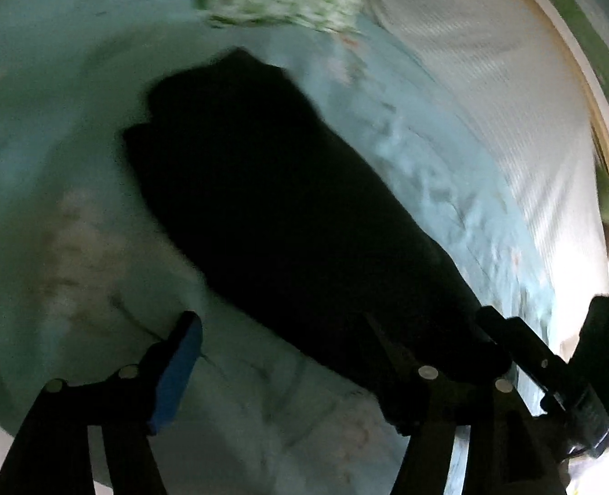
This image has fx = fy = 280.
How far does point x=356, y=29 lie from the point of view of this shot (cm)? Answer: 42.5
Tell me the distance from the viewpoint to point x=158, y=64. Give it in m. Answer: 0.145
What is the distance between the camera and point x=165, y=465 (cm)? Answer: 8.6
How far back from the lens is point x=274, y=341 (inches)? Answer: 5.8
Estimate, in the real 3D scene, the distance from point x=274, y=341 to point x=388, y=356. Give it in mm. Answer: 76
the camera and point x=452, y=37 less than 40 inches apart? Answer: yes
